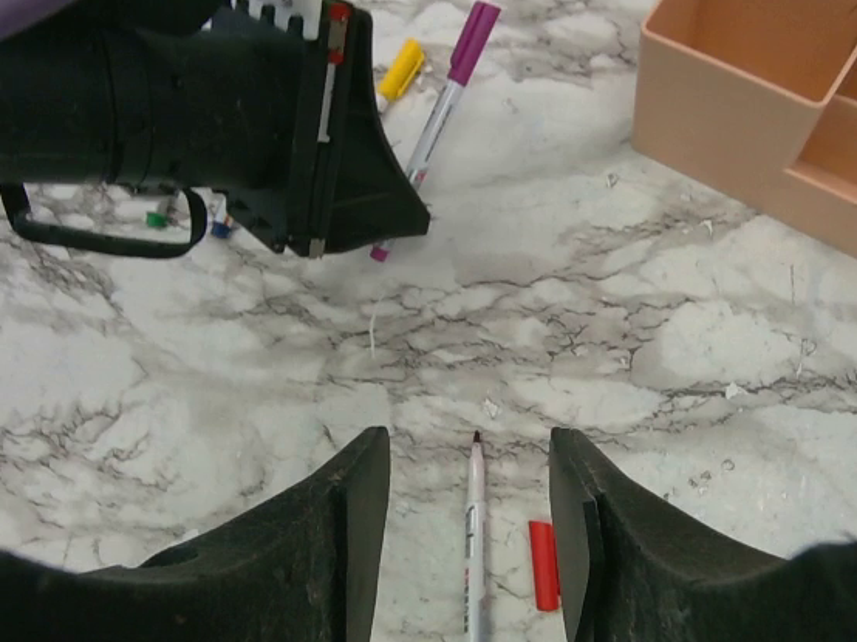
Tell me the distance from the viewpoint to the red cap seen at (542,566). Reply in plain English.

0.289 m from the camera.

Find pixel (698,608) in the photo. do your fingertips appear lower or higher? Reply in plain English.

The fingertips are higher in the photo.

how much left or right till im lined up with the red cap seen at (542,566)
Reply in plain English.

My estimate is 0.028 m right.

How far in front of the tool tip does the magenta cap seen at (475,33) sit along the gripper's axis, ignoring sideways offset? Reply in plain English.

0.233 m.

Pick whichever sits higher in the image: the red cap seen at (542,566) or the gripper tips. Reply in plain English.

The gripper tips are higher in the image.

